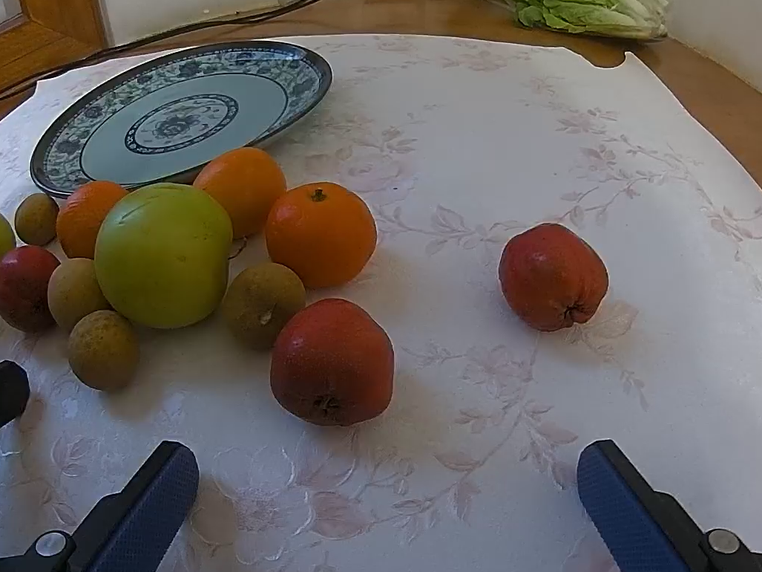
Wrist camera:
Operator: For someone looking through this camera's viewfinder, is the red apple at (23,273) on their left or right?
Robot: left
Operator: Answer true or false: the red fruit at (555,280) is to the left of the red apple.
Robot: false
